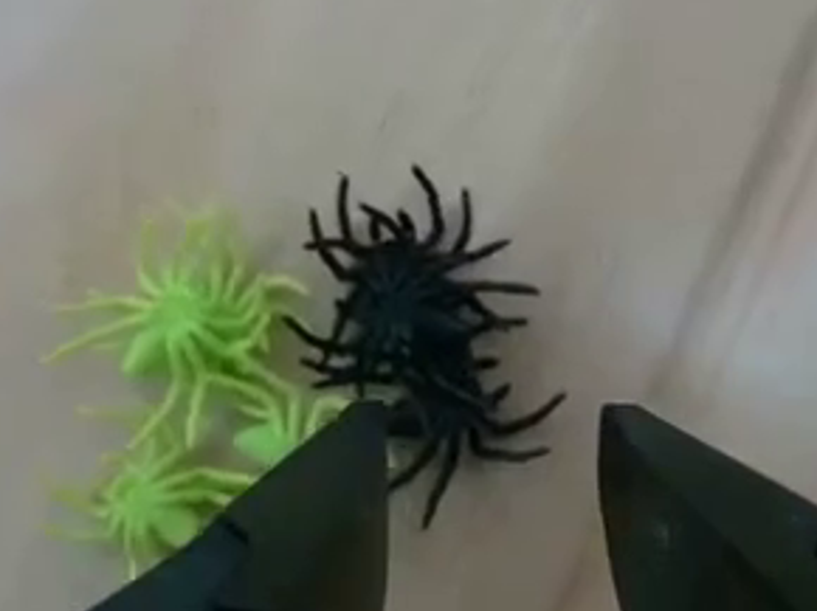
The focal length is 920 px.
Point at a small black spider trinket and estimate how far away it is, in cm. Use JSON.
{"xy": [415, 319], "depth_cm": 13.7}
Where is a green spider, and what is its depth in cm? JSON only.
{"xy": [190, 328], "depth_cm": 13.9}
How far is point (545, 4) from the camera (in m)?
0.142
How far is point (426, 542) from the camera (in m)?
0.135
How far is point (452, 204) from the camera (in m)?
0.140
